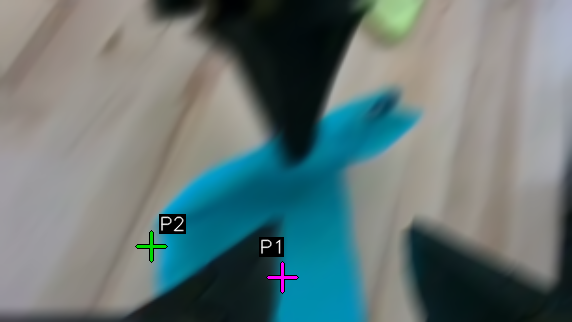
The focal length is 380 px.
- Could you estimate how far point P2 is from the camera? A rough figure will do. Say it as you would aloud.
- ten inches
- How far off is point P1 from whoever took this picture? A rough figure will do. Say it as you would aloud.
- eleven inches
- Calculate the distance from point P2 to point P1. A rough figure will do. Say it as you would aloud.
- four inches
